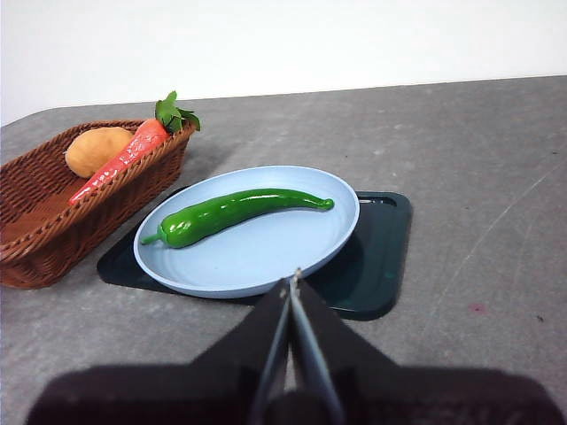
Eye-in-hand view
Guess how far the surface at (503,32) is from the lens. It's about 63.2 cm away.
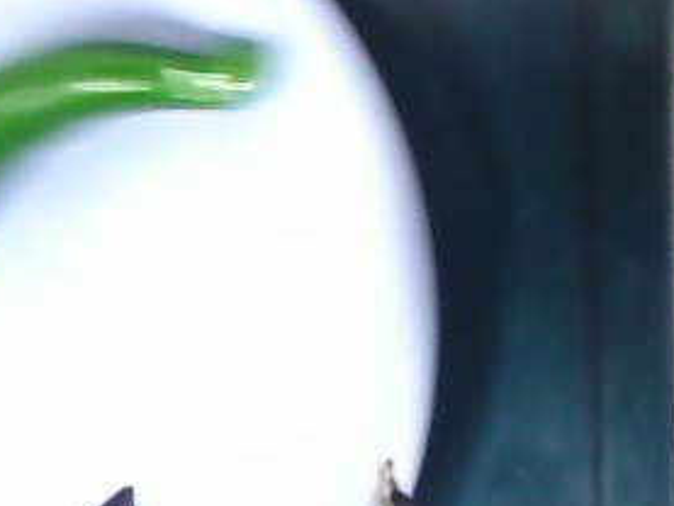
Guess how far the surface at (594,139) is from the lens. It's about 20.6 cm away.
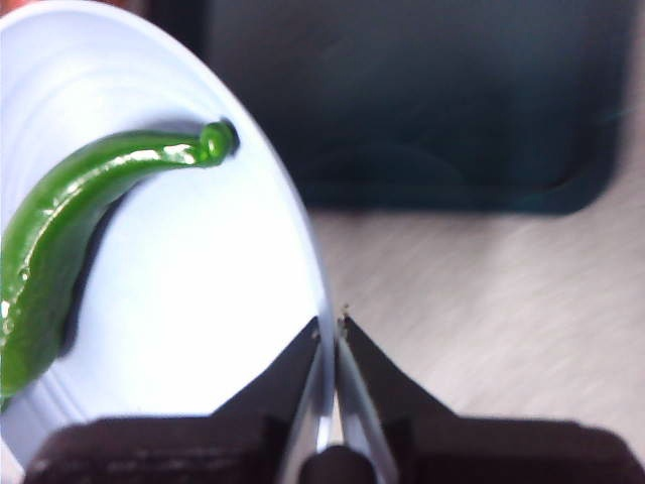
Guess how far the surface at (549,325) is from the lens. It's about 19.1 cm away.
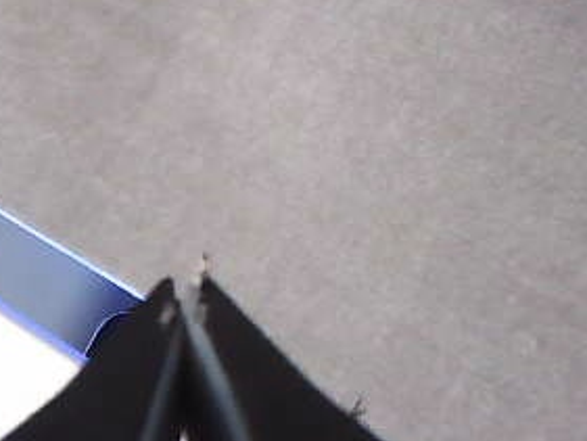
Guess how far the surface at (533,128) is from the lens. It's about 37.7 cm away.
